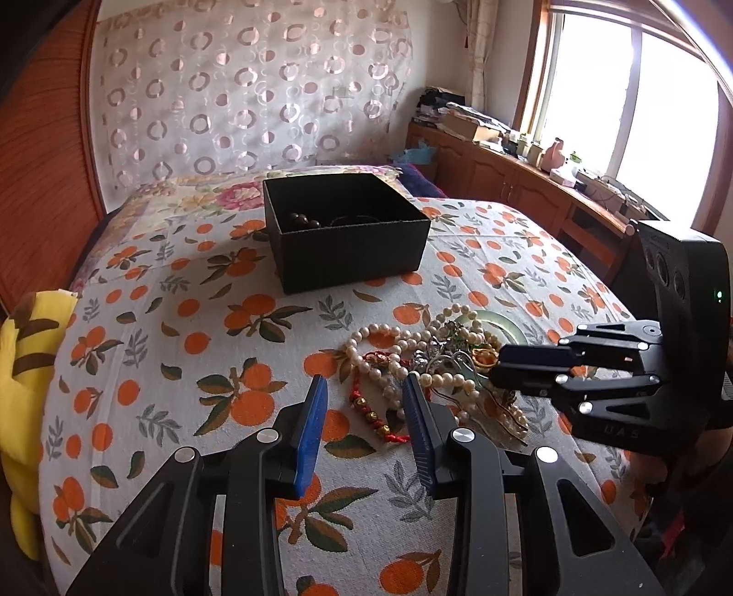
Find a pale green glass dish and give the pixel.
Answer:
(500, 323)

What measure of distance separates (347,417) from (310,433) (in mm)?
76

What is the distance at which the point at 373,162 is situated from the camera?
2054 millimetres

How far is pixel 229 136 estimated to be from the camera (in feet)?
4.951

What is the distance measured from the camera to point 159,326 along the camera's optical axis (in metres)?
0.182

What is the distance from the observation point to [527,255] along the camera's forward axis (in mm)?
337

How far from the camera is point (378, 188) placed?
29.2cm

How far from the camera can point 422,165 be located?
1.766 metres

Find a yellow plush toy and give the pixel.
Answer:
[28,362]

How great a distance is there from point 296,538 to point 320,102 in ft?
7.252

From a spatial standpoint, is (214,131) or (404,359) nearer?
(404,359)

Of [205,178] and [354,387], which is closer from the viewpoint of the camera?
[354,387]

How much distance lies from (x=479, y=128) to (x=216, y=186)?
5.058ft

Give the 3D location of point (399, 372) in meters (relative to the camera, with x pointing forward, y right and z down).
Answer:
(0.167, 0.020, 0.036)

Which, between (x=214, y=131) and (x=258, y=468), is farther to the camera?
(x=214, y=131)

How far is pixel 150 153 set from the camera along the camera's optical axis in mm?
1293

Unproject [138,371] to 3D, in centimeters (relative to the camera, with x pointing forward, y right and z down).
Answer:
(15.1, -16.5, 4.3)

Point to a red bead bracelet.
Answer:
[372,416]

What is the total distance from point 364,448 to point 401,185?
1296 millimetres

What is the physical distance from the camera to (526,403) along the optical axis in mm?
175

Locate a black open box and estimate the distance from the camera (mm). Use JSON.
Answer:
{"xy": [346, 227], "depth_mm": 200}
